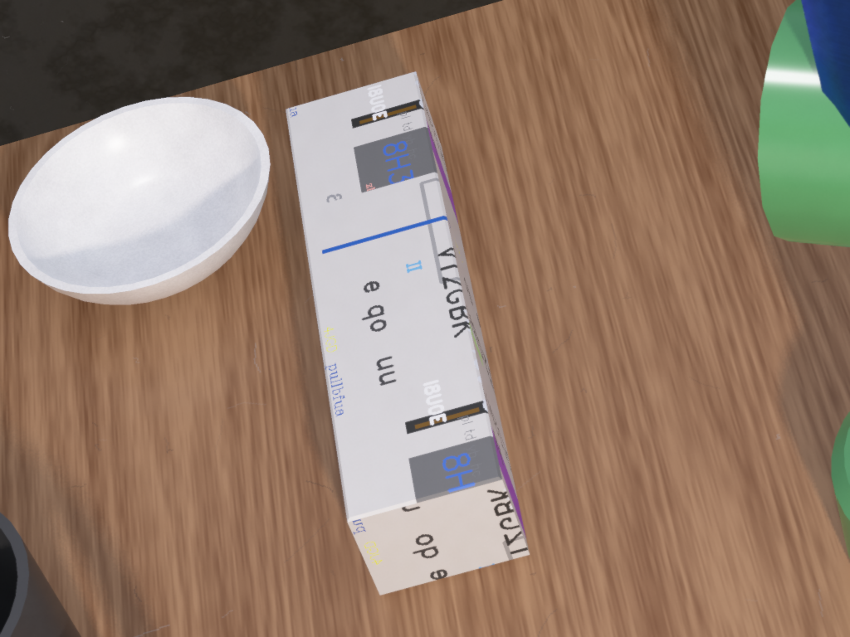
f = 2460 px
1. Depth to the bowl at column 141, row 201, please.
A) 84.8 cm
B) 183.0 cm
A) 84.8 cm
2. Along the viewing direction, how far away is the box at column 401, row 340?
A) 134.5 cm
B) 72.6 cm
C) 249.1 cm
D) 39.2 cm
B) 72.6 cm
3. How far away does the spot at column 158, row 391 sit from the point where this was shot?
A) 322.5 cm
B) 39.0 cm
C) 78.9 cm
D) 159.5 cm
C) 78.9 cm
